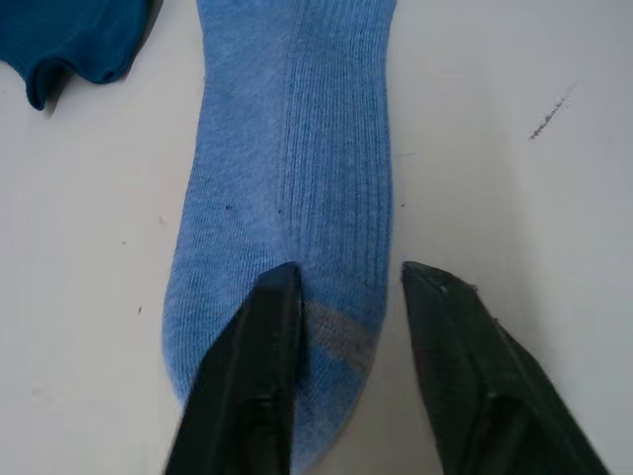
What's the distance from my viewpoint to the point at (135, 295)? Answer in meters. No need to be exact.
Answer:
0.12 metres
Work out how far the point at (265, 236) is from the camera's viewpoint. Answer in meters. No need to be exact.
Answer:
0.11 metres
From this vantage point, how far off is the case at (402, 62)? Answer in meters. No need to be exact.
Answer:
not in this picture
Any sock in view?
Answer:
yep
